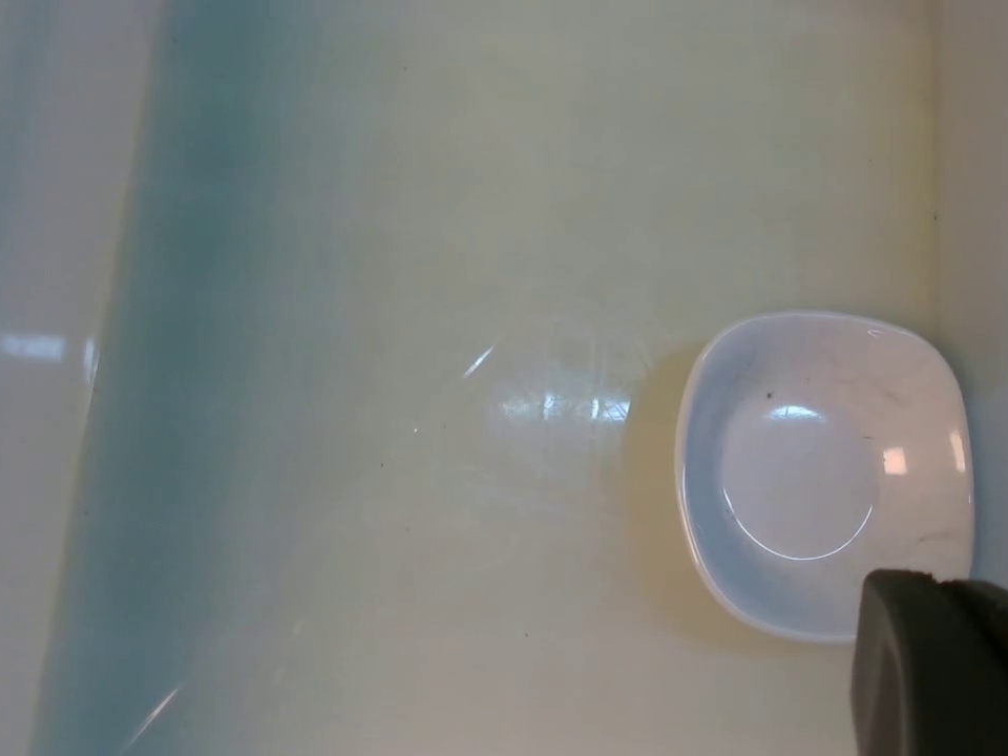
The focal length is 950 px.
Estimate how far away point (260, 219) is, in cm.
34.1
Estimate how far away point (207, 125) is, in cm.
33.9
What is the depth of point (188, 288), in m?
0.332
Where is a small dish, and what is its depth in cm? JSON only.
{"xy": [821, 434], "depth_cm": 38.6}
